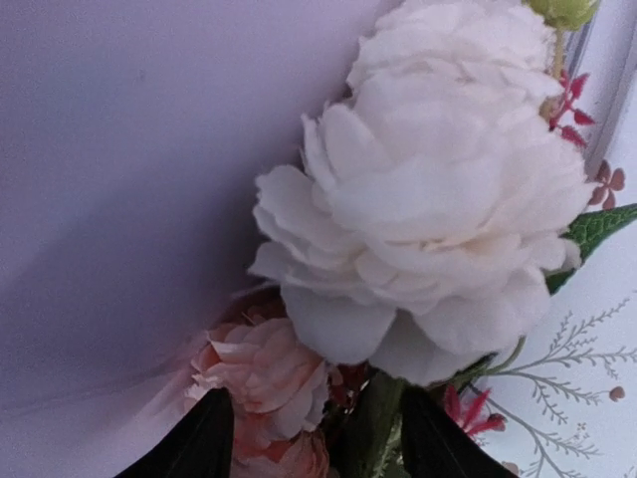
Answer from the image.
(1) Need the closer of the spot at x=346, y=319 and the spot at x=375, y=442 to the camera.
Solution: The spot at x=346, y=319.
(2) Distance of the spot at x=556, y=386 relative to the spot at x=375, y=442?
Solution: About 61 mm.
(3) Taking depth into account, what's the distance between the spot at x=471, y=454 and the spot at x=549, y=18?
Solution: About 114 mm.
